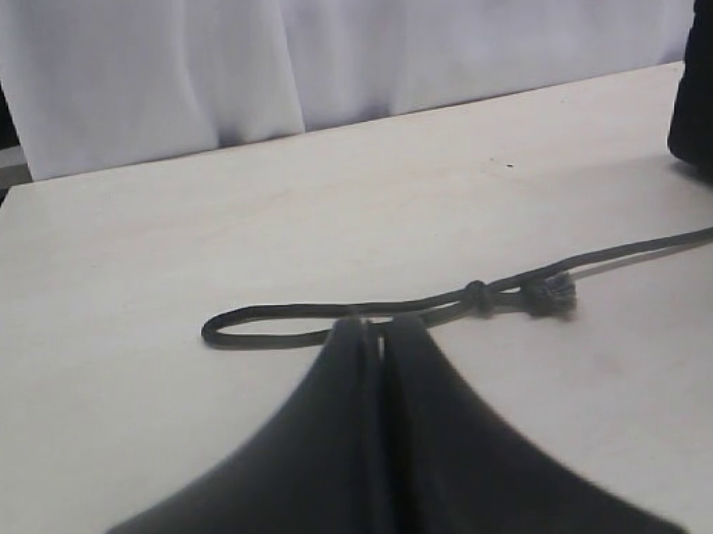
What direction, left or right, puts the gripper in line with the frayed tuft located at [548, 291]?
Answer: right
Ignoring left-right and up-down, how far ahead of the fingers along the approach axis is the frayed tuft located at [548, 291]? A rough figure will do. Say it as you would aloud.
Answer: two hundred seventy-one millimetres
